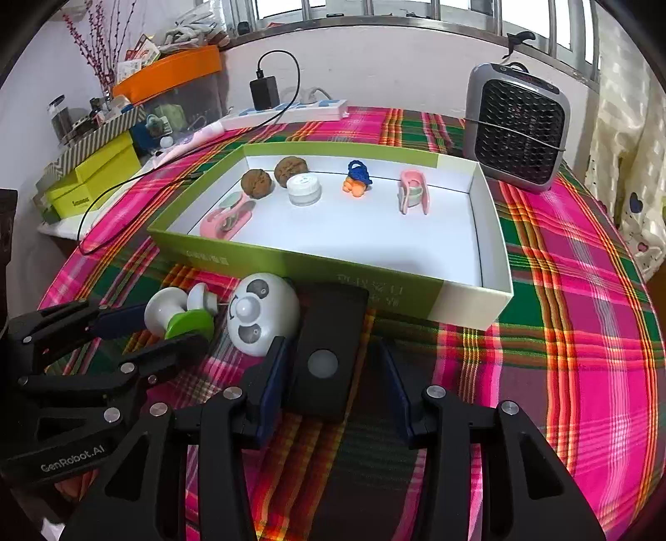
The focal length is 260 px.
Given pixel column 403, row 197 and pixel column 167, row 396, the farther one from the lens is pixel column 403, row 197.
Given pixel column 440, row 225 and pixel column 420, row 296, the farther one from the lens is pixel column 440, row 225.
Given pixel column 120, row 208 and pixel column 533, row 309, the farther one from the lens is pixel column 120, row 208.
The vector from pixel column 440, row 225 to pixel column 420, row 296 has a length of 0.088 metres.
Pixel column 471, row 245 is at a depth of 0.166 metres.
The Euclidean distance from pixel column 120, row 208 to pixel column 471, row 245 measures 0.441 metres.
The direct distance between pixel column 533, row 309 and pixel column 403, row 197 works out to 0.130 metres.
